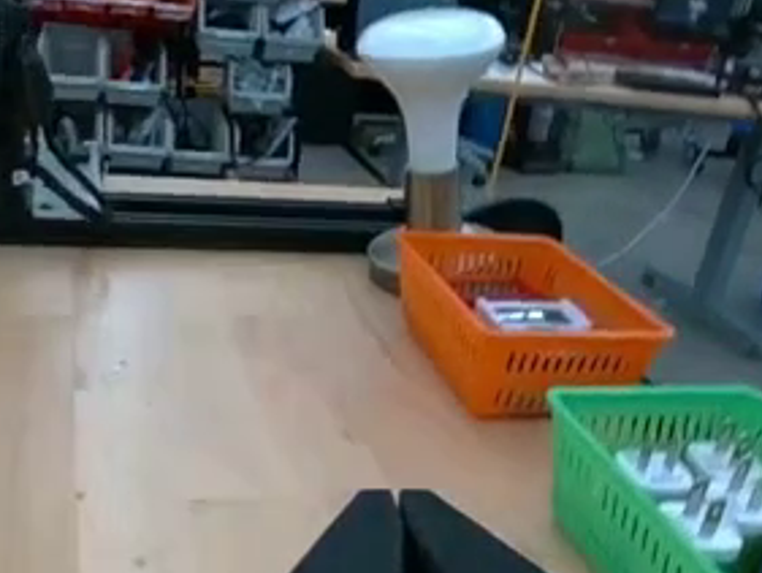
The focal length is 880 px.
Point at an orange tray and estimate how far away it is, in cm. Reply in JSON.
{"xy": [505, 367], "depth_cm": 45.8}
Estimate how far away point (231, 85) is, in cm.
221.9
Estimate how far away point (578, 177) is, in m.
4.564
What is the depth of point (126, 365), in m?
0.487
